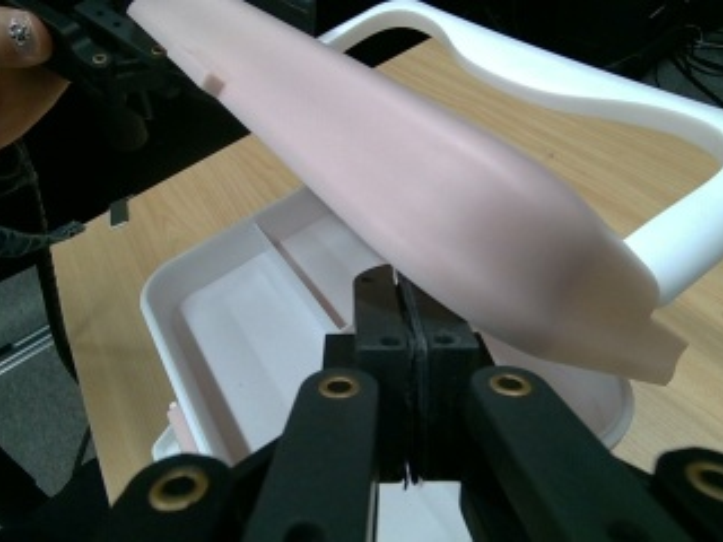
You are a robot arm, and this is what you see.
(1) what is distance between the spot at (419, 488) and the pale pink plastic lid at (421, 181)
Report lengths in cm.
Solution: 15.7 cm.
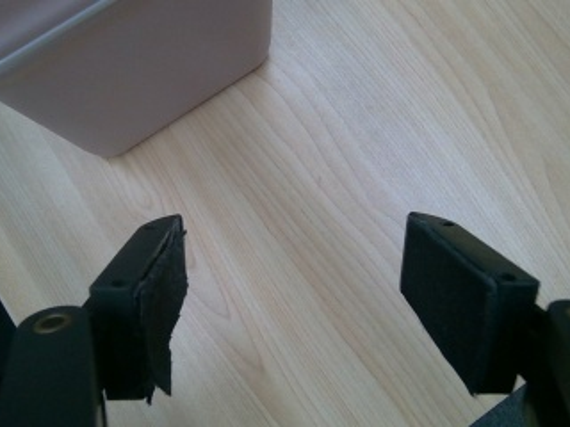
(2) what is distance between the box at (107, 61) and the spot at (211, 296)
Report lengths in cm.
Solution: 15.0 cm.
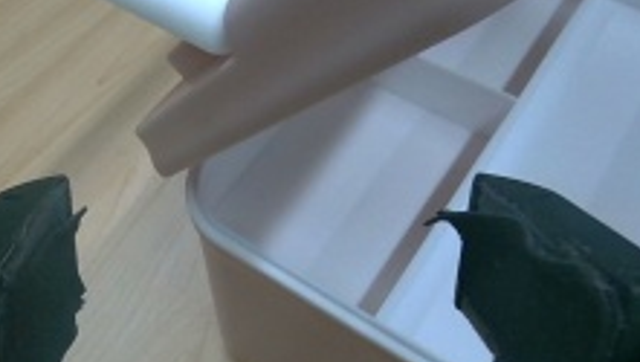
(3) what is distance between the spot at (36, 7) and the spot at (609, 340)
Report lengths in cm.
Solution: 45.4 cm.
